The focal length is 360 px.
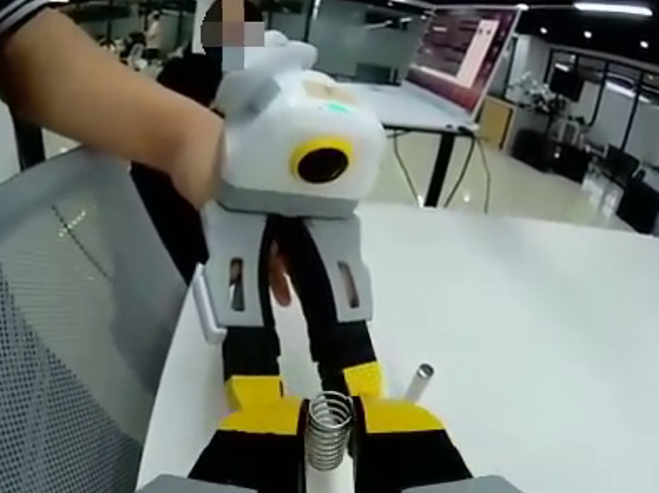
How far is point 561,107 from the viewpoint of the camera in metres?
4.045

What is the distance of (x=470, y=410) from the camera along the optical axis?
263 millimetres

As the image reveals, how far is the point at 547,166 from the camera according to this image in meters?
4.247

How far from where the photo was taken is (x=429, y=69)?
69.8 cm

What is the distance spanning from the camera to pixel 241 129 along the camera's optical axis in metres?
0.146

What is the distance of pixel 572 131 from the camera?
4.160 metres

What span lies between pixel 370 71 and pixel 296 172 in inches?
222.21

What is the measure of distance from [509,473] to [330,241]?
0.229 meters

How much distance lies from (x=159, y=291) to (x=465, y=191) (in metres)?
3.203

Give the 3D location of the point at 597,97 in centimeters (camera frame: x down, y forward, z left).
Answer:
(-223.2, 386.6, -407.9)

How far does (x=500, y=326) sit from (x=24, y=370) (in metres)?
0.439

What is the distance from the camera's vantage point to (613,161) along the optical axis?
12.363ft

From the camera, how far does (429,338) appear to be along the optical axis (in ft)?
1.099

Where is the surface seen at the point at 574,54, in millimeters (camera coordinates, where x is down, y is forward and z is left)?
(-3106, 4106, -4015)

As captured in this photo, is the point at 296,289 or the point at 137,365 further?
the point at 137,365

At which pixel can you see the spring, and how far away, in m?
(330, 433), 0.114 m

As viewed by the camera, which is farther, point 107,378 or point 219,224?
point 107,378

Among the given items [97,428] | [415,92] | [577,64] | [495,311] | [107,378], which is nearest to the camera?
[97,428]
